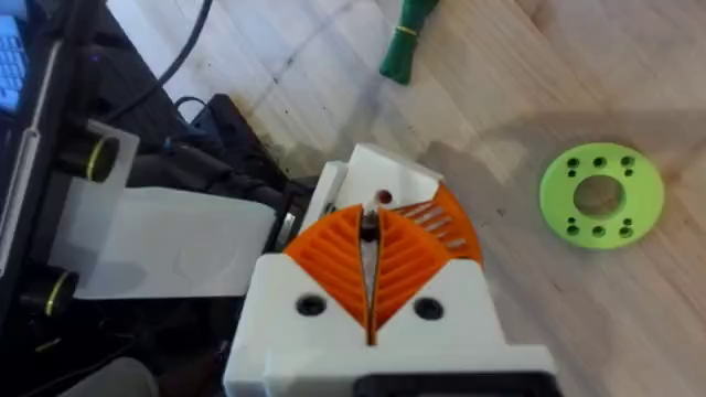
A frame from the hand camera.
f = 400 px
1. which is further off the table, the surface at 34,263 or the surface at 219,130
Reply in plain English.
The surface at 34,263 is higher.
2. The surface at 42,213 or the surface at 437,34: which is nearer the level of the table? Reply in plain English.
The surface at 437,34 is lower.
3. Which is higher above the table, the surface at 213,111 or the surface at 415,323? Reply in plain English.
The surface at 415,323 is higher.
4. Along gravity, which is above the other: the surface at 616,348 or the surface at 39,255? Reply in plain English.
It's the surface at 39,255.
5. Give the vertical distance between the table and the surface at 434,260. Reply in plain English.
It's 289 millimetres up.
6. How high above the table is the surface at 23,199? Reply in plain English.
Its height is 304 millimetres.
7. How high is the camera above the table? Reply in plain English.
The camera is at 395 millimetres.
